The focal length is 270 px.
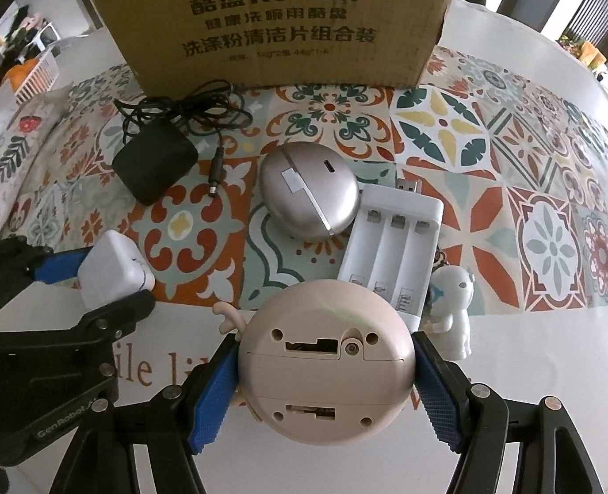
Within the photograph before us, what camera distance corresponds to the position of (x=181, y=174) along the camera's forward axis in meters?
0.17

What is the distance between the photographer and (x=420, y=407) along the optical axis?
0.413 feet

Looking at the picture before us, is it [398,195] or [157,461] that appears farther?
[398,195]

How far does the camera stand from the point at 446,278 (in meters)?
0.12

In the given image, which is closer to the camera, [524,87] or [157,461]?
[157,461]

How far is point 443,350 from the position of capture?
0.391 ft

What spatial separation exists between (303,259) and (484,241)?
120 millimetres

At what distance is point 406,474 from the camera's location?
113mm

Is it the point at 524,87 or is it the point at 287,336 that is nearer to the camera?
the point at 287,336

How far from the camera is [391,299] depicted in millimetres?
130

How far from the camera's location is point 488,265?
147 mm

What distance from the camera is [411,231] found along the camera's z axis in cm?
14.0

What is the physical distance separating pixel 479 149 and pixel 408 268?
130 millimetres

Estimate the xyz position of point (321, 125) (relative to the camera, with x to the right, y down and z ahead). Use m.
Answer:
(0.011, -0.088, 0.183)

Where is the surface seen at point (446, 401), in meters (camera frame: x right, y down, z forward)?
(0.043, 0.047, 0.065)

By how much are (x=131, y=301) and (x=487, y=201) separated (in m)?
0.23

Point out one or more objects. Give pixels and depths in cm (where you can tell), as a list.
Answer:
- small white figurine (451, 310): 12.0 cm
- cardboard box (276, 22)
- round beige gadget (325, 367): 8.7 cm
- white battery charger (391, 244): 14.2 cm
- silver egg-shaped case (309, 191): 13.4 cm

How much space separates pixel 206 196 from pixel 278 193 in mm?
61
